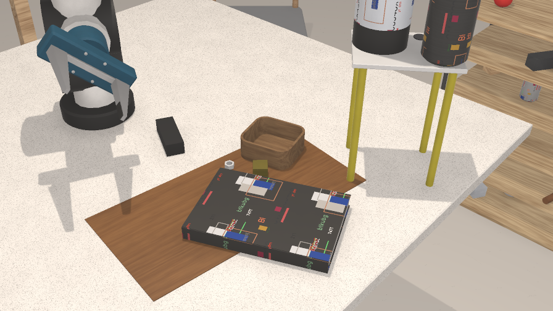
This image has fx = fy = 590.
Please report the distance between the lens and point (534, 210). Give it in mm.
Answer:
around 2305 mm
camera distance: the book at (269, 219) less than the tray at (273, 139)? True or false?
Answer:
true
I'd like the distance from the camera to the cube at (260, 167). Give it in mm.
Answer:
around 1016 mm
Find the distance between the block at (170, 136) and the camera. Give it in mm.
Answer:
around 1091 mm
